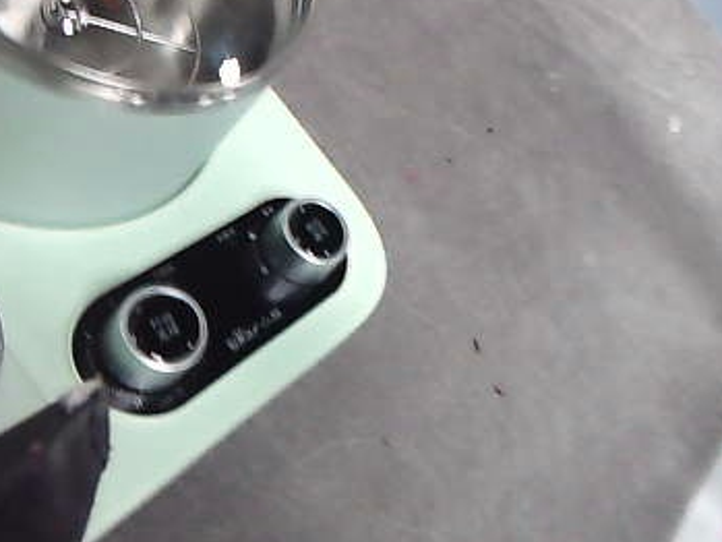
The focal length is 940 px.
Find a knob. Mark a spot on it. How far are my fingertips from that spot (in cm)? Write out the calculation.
Where the fingertips would meet: pixel (440, 410), depth ≈ 12.3 cm
Knob: pixel (158, 323), depth ≈ 33.9 cm
Ahead = object depth - fingertip depth = 33.9 - 12.3 = 21.6 cm
Right of the fingertips ≈ -10.0 cm
Down from the fingertips ≈ 2.0 cm
Total distance = √(ahead² + right² + down²) = √(21.6² + (-10.0)² + 2.0²) = 23.9 cm
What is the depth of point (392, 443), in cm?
46.0
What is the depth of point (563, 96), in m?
0.70
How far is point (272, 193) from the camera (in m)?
0.42
